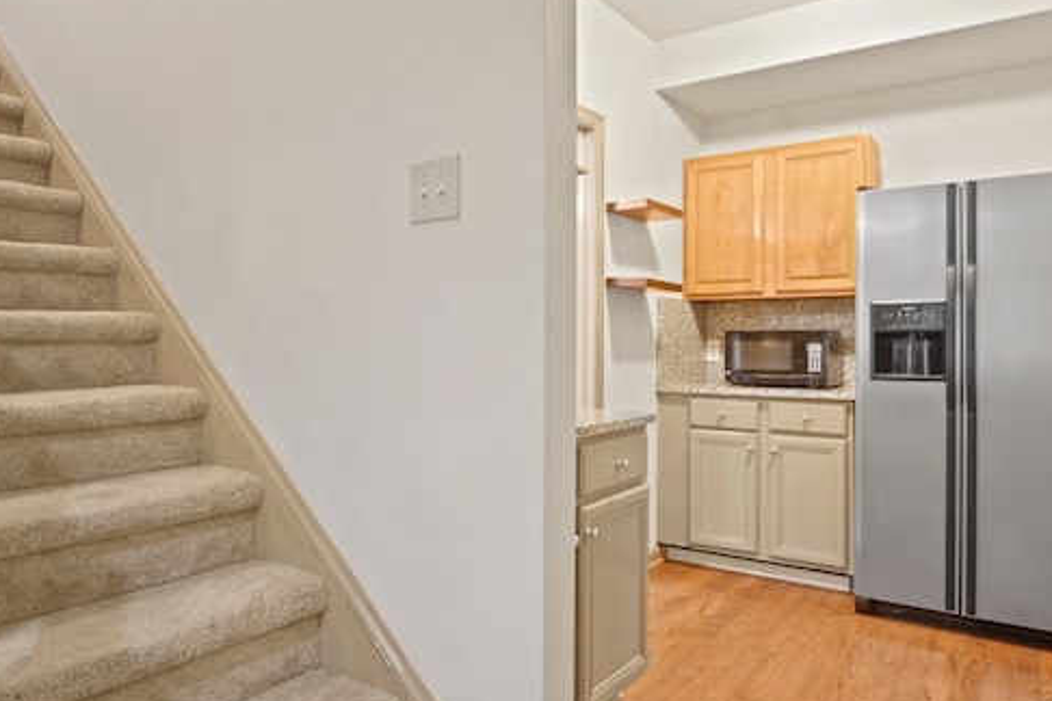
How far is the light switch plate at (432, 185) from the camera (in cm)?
153.2
